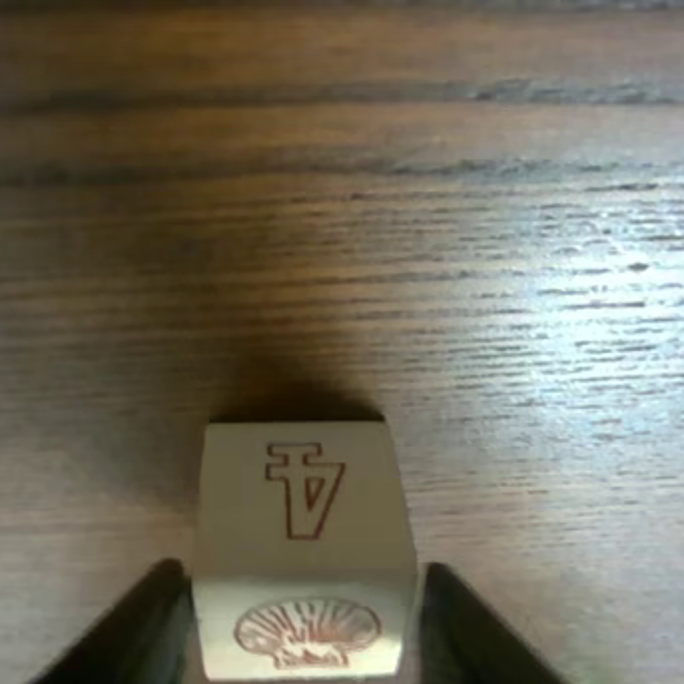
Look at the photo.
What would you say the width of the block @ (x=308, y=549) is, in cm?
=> The block @ (x=308, y=549): about 2.9 centimeters.
